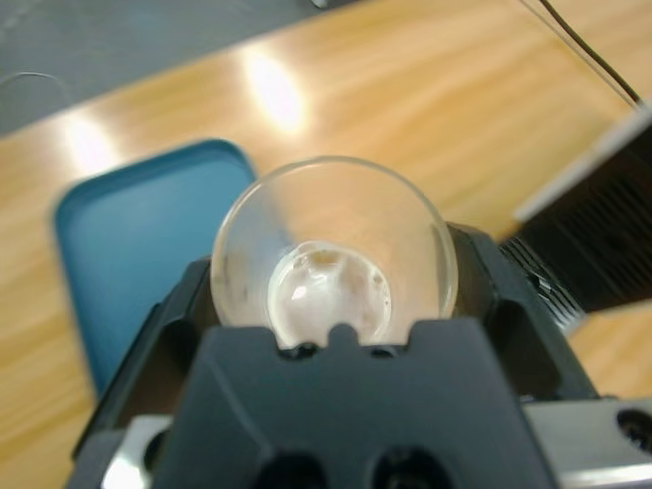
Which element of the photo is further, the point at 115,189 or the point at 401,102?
the point at 401,102

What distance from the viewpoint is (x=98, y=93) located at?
1.226m

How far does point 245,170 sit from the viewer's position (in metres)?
0.278

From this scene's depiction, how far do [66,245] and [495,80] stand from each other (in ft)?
1.483

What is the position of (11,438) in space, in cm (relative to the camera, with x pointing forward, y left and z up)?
(20.1, 22.7, -12.3)

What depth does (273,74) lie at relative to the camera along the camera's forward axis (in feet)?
1.044

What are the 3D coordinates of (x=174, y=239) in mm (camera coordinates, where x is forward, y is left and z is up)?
(254, 133, 20)

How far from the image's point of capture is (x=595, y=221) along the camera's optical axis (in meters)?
0.194

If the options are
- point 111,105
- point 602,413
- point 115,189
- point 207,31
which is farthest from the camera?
point 207,31

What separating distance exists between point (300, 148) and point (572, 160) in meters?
0.279

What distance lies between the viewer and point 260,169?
0.924 feet

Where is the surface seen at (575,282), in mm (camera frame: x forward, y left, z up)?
(232, -187, -14)

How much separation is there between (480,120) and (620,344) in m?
0.246

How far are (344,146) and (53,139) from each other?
0.904 ft

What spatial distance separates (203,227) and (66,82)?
158.7 centimetres

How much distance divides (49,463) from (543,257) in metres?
0.395

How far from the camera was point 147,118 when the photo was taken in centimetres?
29.1

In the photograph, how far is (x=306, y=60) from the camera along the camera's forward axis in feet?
1.075

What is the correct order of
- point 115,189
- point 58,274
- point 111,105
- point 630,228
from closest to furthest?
point 630,228 < point 58,274 < point 115,189 < point 111,105

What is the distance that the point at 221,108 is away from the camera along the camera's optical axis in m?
0.301

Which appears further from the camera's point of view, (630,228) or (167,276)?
(167,276)

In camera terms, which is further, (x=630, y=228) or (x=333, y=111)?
(x=333, y=111)

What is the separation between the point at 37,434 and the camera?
0.204 m
